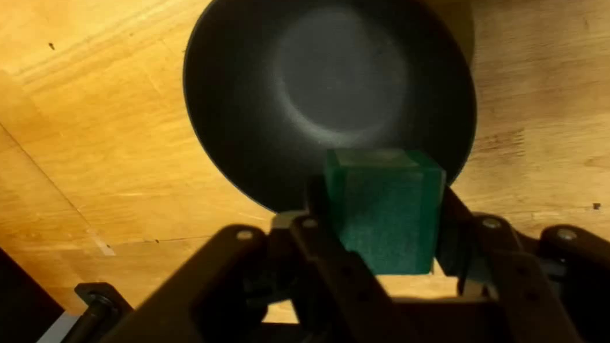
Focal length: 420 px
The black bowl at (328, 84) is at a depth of 29.3cm.
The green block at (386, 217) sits 14.2cm from the camera.
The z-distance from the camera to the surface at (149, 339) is 7.9cm.
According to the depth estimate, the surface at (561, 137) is 28.1cm from the camera.
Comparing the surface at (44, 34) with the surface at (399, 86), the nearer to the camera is the surface at (399, 86).
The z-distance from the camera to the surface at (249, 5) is 24.9cm.
